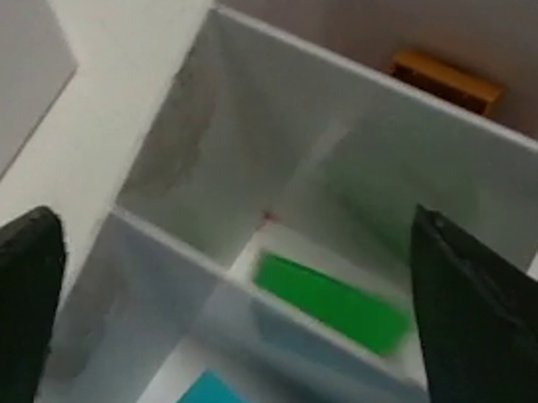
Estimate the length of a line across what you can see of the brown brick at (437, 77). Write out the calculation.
True size ≈ 3.2 cm
Opposite edges: (393, 58), (496, 103)
Size in pixels = sqrt((496 - 393)^2 + (103 - 58)^2) = 112 px
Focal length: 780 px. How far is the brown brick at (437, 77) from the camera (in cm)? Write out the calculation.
Depth = focal length * true size / size in pixels = 780 * 3.2 / 112 = 22.3 cm
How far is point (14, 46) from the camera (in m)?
0.287
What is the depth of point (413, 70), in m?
0.224
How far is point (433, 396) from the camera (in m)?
0.134
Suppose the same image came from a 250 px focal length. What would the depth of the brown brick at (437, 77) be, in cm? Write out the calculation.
Depth = focal length * true size / size in pixels = 250 * 3.2 / 112 = 7.1 cm
